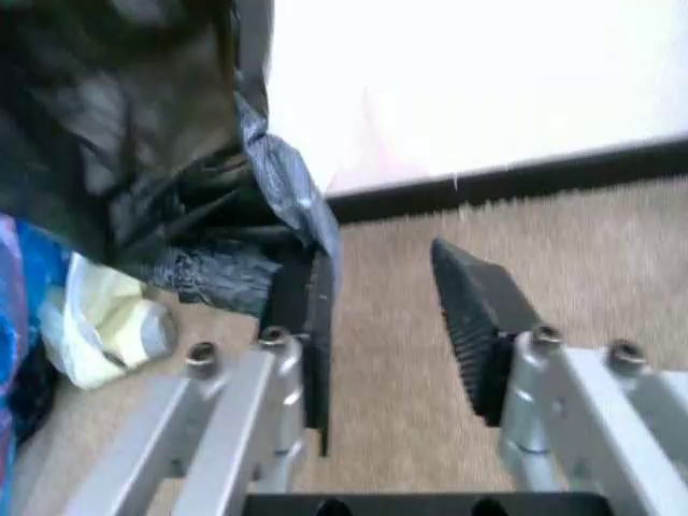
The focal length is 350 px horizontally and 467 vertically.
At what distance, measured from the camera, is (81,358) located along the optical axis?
568 mm

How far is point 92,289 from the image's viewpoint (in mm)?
579

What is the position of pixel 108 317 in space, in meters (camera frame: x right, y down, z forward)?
(-0.395, 0.070, 0.590)

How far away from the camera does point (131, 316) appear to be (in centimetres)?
59.1

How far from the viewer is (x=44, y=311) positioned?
1.855 feet

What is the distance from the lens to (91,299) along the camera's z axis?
0.577 meters

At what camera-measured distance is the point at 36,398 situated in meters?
0.569

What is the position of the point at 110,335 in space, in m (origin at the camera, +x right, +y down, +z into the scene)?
(-0.386, 0.092, 0.582)

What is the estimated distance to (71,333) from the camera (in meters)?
0.556

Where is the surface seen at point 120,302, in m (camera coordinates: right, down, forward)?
(-0.381, 0.052, 0.603)

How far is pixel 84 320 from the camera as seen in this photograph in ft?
1.857

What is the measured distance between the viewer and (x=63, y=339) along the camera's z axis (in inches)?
21.95
